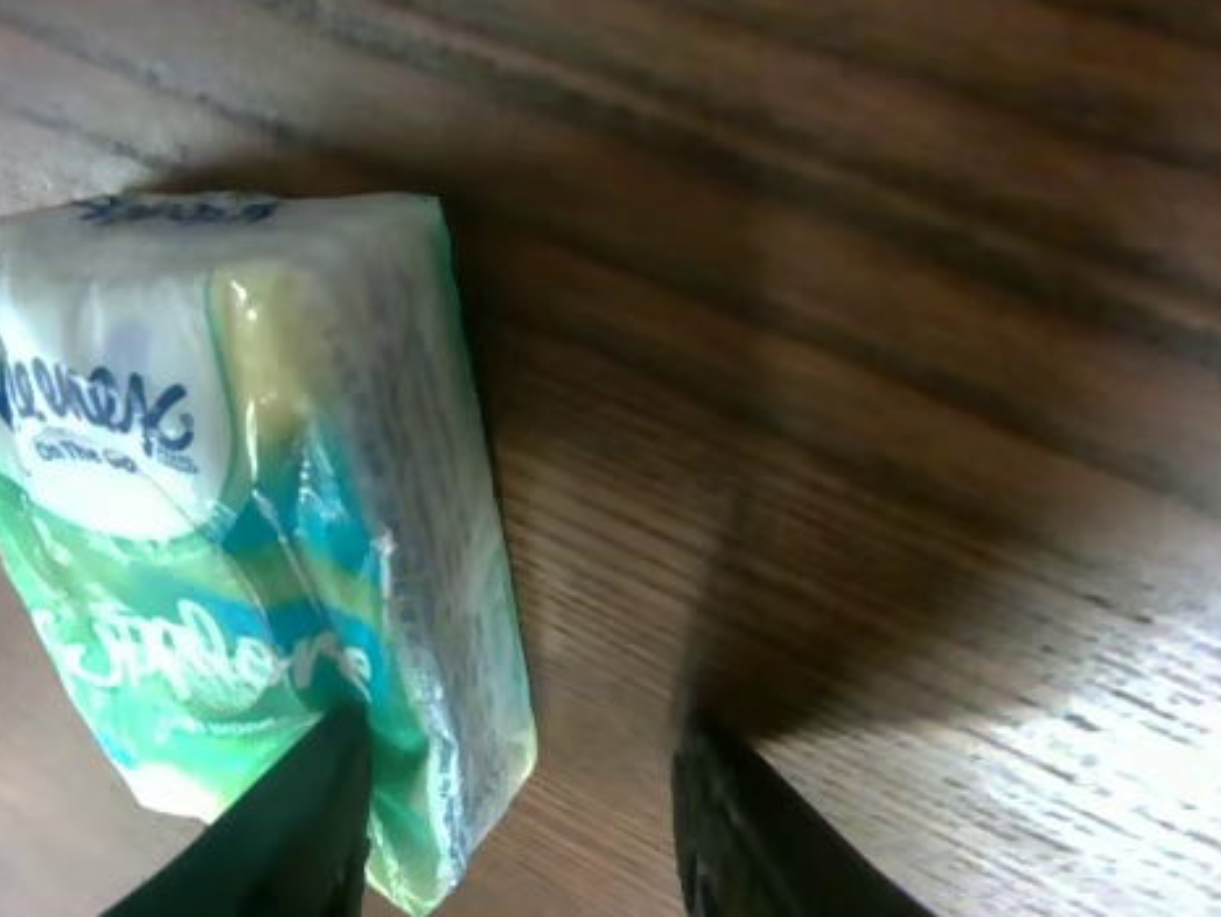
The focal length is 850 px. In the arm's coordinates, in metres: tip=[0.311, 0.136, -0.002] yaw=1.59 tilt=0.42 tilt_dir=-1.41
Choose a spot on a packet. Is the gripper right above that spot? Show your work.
Packet: at (176, 357)
Spot straight below the gripper: (519, 754)
Error right in the image ≈ -0.024 m
Error up in the image ≈ 0.048 m
Image right, in the arm's axes = (cos(yaw), sin(yaw)) = (cos(1.59), sin(1.59)) = (-0.019, 1.000)
Image up, in the arm's axes = (-sin(yaw), cos(yaw)) = (-1.000, -0.019)
Move = error right * image right + error up * image up = -0.024 * (-0.019, 1.000) + 0.048 * (-1.000, -0.019) = (-0.048, -0.025) m
Goal = tip + move = (0.311, 0.136) + (-0.048, -0.025) = (0.263, 0.111) m
Length of the move = sqrt((-0.048)^2 + (-0.025)^2) = 0.054 m
Lined up (within 0.02 m)? 0.054 >= 0.02, so no
